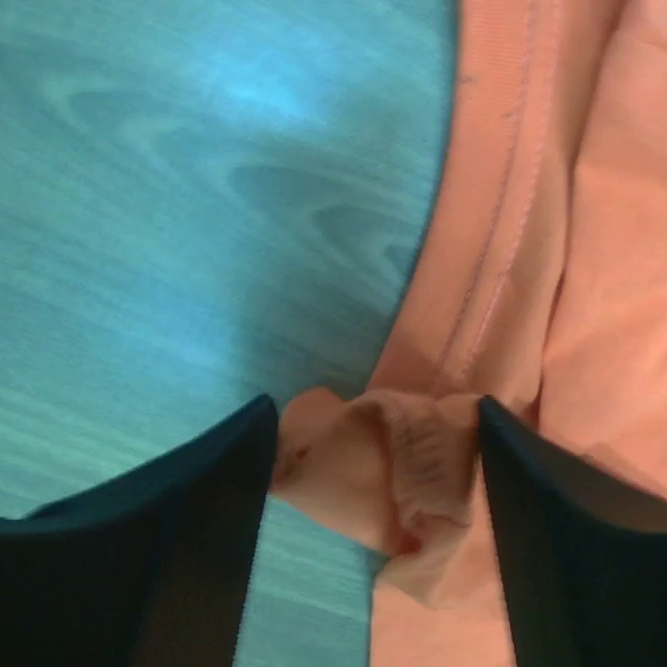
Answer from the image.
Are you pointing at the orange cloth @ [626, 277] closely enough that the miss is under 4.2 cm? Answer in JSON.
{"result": false}
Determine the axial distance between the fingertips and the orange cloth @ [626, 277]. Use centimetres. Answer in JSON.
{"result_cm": 4.4}
